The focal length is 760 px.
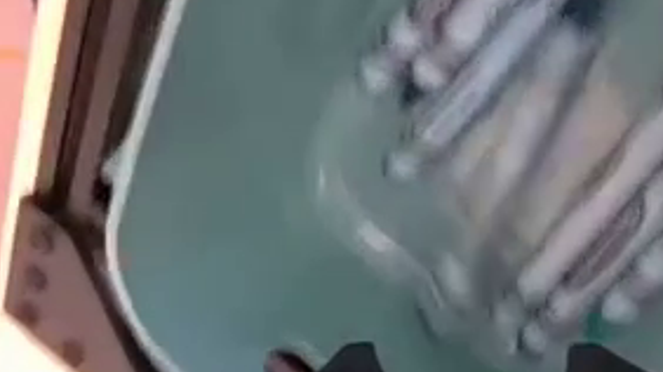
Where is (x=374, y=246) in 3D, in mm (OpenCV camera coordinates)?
(10, 14, 175)

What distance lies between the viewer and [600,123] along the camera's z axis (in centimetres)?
14.3

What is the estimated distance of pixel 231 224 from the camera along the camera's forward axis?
0.17m

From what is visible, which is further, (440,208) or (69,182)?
(69,182)

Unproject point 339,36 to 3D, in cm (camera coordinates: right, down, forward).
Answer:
(0.2, -3.0, 15.8)

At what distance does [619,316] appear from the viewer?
0.15 meters

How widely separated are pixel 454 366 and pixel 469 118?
5.4cm

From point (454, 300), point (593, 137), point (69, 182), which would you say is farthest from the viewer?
point (69, 182)

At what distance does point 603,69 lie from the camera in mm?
139

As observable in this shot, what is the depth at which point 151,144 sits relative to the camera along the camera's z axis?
0.15 metres

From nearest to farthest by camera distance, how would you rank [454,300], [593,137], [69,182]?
1. [593,137]
2. [454,300]
3. [69,182]

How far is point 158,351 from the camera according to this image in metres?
0.16

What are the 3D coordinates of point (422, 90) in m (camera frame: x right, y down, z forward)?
(0.019, -0.020, 0.161)

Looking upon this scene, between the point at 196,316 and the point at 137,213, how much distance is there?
2.5 cm

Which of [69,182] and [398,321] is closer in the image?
[398,321]

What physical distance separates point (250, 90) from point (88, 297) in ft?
0.34

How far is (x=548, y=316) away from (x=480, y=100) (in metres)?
0.05

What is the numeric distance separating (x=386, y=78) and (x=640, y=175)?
0.06 m

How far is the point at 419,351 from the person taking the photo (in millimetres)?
165

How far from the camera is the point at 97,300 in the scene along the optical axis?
225 mm

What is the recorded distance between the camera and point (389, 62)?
0.16 meters

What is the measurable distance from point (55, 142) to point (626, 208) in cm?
14.6
